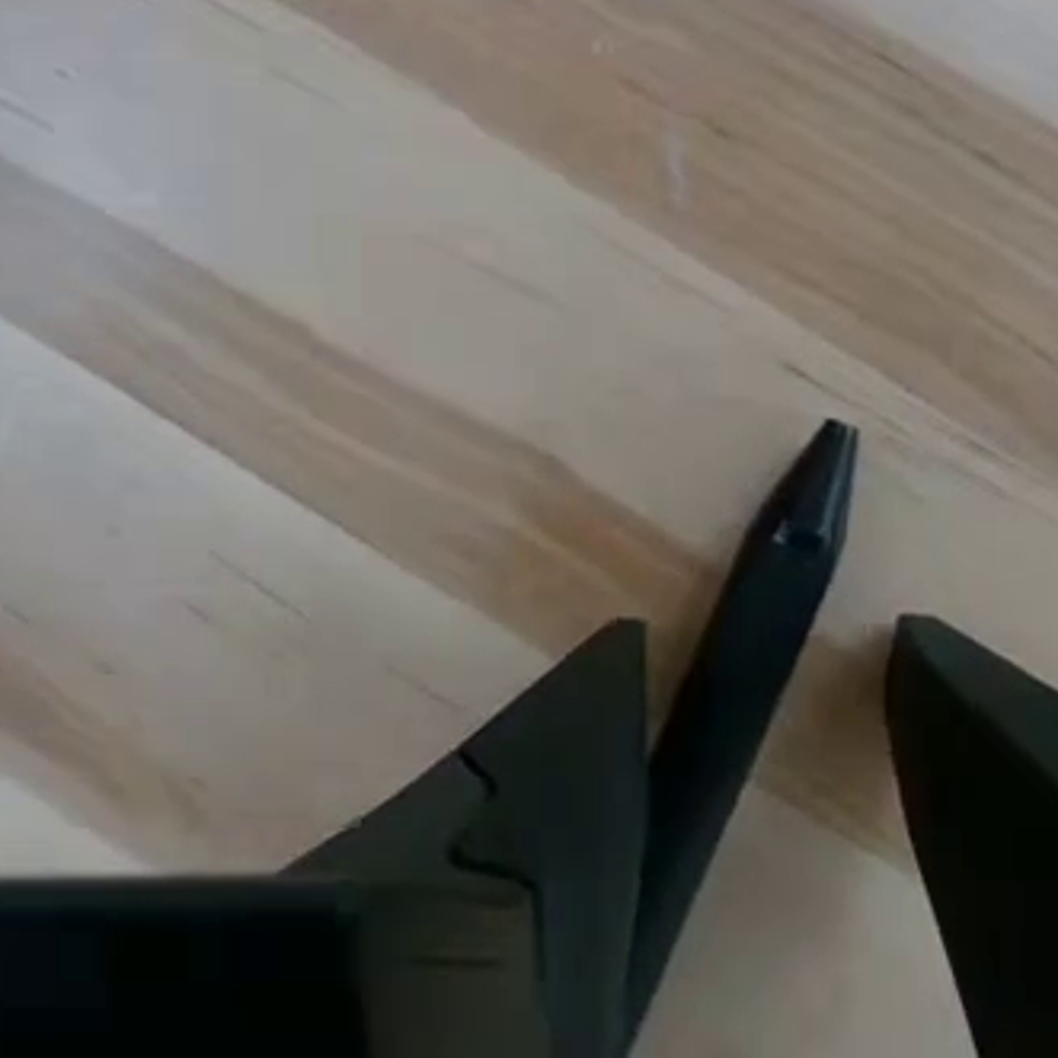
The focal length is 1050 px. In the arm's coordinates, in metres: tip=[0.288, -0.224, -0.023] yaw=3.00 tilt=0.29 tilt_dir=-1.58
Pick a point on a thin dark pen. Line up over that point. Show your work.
Thin dark pen: at (794, 548)
Going straight down, the gripper lands at: (783, 663)
Error right in the image ≈ 0.000 m
Error up in the image ≈ 0.014 m
Image right, in the arm's axes = (cos(yaw), sin(yaw)) = (cos(3.00), sin(3.00)) = (-0.990, 0.141)
Image up, in the arm's axes = (-sin(yaw), cos(yaw)) = (-0.141, -0.990)
Move = error right × image right + error up × image up = 0.000 × (-0.990, 0.141) + 0.014 × (-0.141, -0.990) = (-0.002, -0.014) m
New position = tip + move = (0.288, -0.224) + (-0.002, -0.014) = (0.286, -0.238) m
Distance to move = √((-0.002)² + (-0.014)²) = 0.014 m
Lined up already (within 0.02 m)? 0.014 < 0.02, so yes
